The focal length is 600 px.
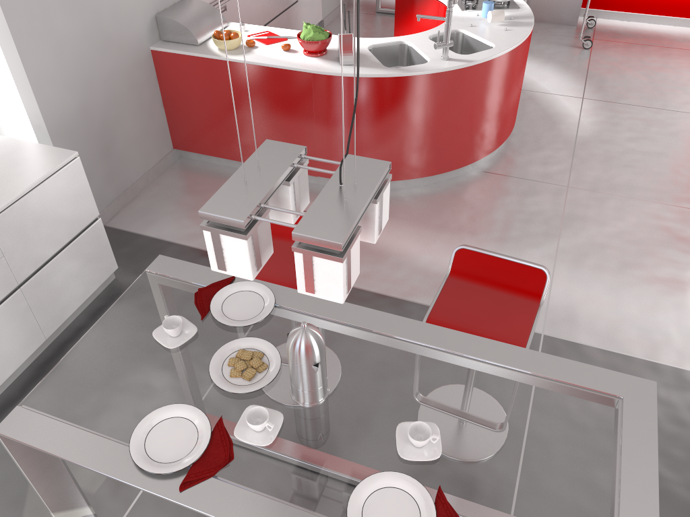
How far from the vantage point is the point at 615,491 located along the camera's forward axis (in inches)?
58.4

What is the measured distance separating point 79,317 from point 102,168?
107 centimetres

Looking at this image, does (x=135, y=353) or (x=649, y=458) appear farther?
(x=135, y=353)

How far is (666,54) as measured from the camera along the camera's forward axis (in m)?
6.04

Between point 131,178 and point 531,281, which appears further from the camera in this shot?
point 131,178

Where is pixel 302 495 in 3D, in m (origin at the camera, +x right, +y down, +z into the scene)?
(-0.10, 0.59, 1.49)

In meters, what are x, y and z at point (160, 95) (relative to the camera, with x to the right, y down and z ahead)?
(-1.33, -1.17, 4.30)

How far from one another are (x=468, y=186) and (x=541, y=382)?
2728mm

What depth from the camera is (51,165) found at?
292 cm

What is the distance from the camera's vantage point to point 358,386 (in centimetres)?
174

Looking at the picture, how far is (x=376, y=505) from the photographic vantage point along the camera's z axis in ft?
4.79

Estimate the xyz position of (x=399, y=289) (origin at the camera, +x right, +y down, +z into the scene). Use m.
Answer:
(0.32, 0.18, 3.49)

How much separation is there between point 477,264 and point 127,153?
8.95 ft

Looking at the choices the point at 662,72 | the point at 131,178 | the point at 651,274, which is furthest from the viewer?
the point at 662,72

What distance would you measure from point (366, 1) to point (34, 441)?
7.02 m

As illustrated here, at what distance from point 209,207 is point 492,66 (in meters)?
3.22

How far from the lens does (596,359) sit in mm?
3075

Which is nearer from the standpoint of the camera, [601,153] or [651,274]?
[651,274]

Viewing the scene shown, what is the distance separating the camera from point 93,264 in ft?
10.9

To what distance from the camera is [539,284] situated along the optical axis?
7.72 feet

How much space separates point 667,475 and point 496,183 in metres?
2.30

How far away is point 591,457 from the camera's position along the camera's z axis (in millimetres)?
1553

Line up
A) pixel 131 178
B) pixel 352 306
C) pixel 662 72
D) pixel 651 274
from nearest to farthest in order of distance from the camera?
pixel 352 306 < pixel 651 274 < pixel 131 178 < pixel 662 72
